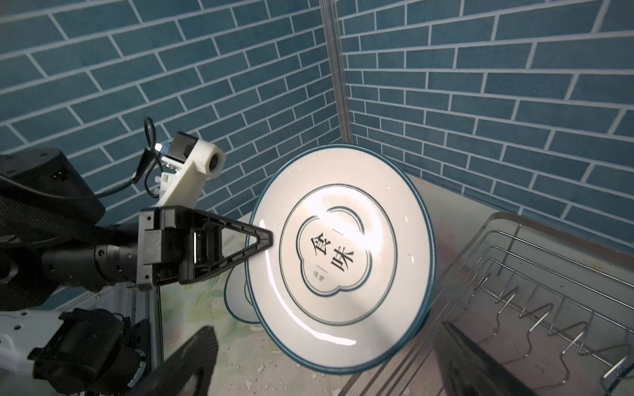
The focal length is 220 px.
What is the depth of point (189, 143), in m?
0.222
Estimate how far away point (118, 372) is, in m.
0.340
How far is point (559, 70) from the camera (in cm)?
34.9
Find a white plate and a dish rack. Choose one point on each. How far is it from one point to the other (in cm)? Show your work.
White plate: at (340, 281), depth ≈ 19.6 cm
Dish rack: at (533, 290), depth ≈ 36.2 cm
Difference in the image plane ≈ 33.5 cm
Depth difference = 36.2 - 19.6 = 16.6 cm
Total distance = sqrt(difference in the image plane^2 + depth difference^2) = sqrt(33.5^2 + 16.6^2) = 37.4 cm
